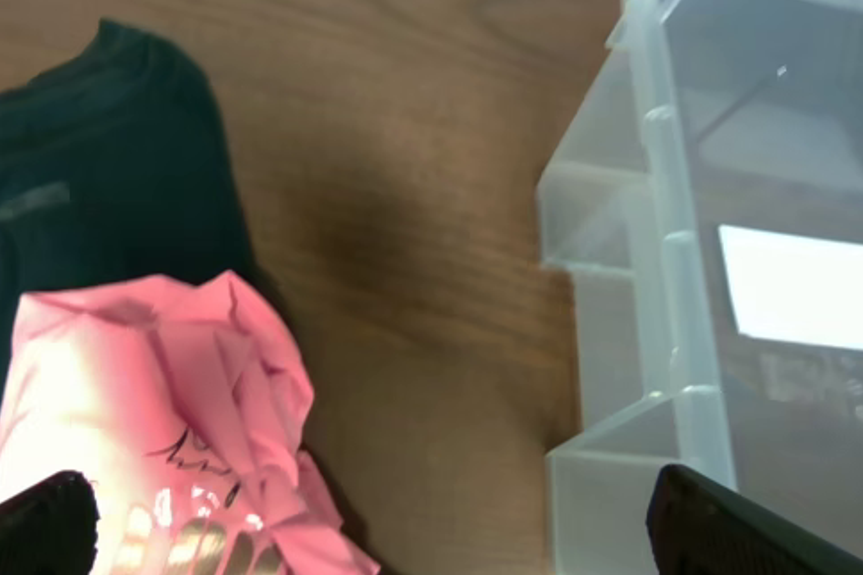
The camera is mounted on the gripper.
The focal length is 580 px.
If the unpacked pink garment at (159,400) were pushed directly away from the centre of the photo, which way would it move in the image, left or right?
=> left
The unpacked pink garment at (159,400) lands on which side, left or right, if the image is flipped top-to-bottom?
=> left
